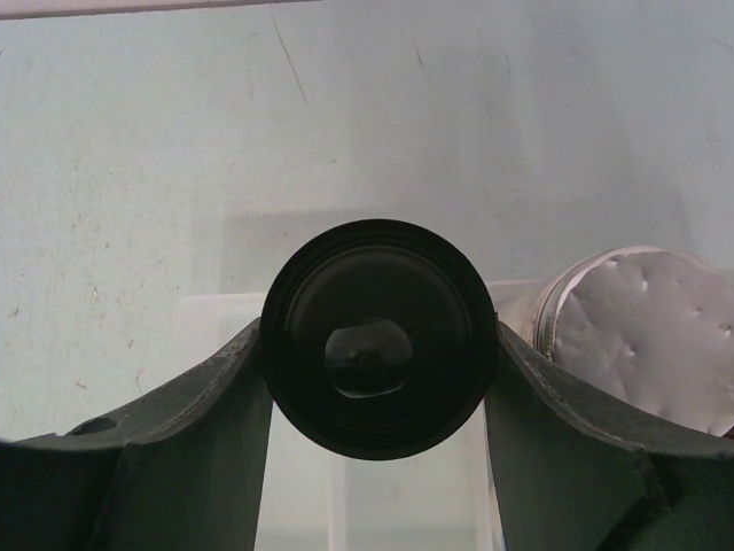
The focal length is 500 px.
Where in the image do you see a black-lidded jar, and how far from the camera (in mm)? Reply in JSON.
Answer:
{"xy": [377, 335], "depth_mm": 122}

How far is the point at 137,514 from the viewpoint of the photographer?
0.062 meters

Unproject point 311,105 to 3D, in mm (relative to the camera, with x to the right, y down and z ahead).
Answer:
(-35, -108, 315)

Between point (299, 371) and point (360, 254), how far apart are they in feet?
0.110

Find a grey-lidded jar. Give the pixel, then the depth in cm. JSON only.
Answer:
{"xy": [647, 339], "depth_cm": 13.0}

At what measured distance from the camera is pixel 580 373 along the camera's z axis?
0.429 ft

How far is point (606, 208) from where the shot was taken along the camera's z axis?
0.961 feet

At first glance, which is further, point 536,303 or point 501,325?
point 536,303

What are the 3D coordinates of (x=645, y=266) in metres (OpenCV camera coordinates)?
(0.077, -0.002, 0.133)

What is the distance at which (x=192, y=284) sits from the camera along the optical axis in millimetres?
302

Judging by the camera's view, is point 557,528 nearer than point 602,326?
Yes

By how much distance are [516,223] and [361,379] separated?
204mm

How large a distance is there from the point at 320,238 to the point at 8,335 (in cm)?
27.3

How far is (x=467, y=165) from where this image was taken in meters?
0.303

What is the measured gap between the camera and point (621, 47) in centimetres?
30.9

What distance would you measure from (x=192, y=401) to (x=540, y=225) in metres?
0.252

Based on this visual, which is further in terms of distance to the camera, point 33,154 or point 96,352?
point 33,154

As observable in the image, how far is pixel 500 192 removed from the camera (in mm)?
299

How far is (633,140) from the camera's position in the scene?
0.298 m
